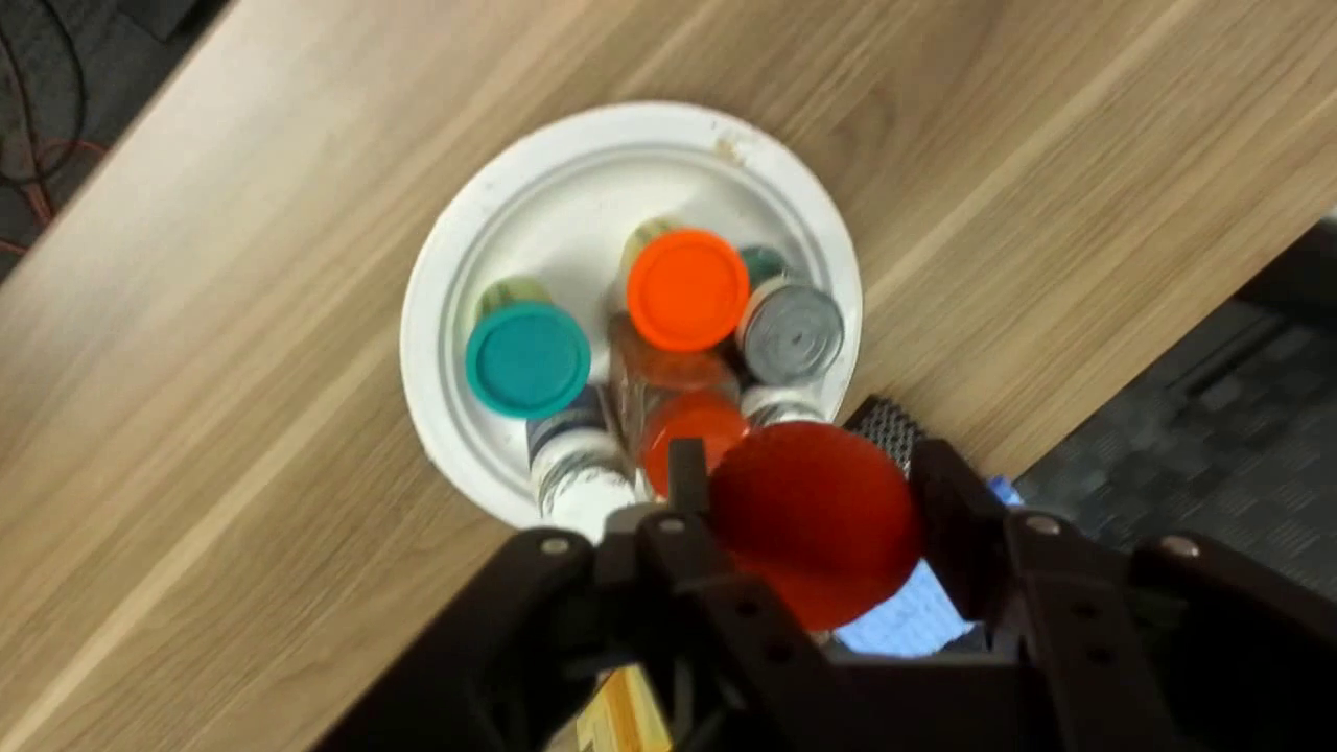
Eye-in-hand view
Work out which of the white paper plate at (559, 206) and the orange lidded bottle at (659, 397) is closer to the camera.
The orange lidded bottle.
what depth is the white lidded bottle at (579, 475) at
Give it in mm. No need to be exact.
Approximately 306 millimetres.
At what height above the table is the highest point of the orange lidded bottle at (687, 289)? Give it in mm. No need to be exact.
Approximately 61 millimetres.
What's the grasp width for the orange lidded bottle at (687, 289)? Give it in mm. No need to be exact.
Approximately 51 millimetres.
